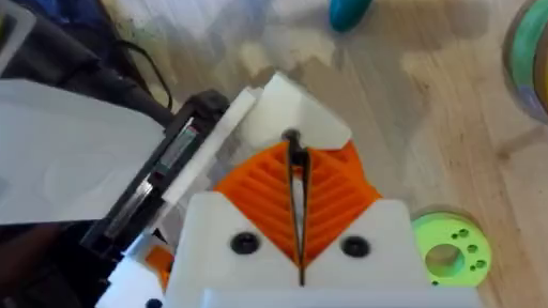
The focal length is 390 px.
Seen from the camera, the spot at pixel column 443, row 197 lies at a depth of 38.1 centimetres.
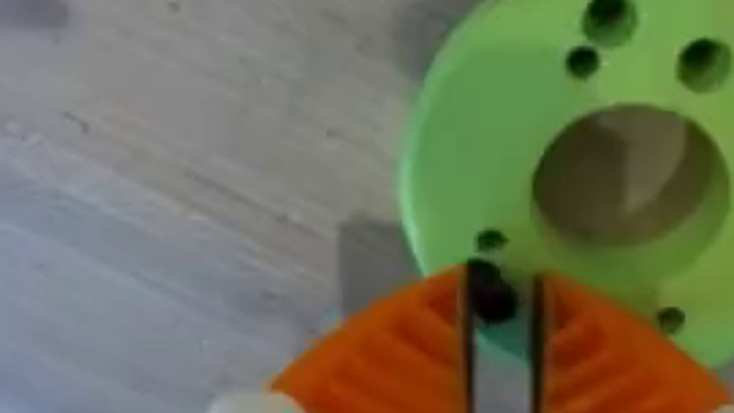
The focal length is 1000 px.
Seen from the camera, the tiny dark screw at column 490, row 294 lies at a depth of 19.4 centimetres.
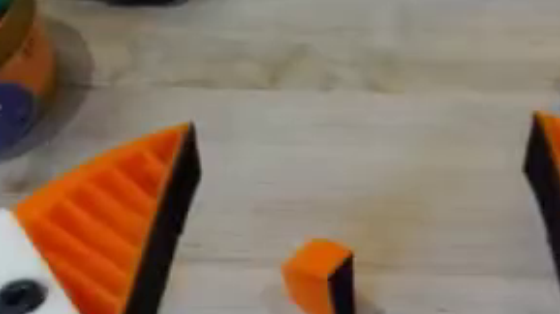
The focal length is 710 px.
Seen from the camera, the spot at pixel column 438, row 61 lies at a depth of 51.5 centimetres.
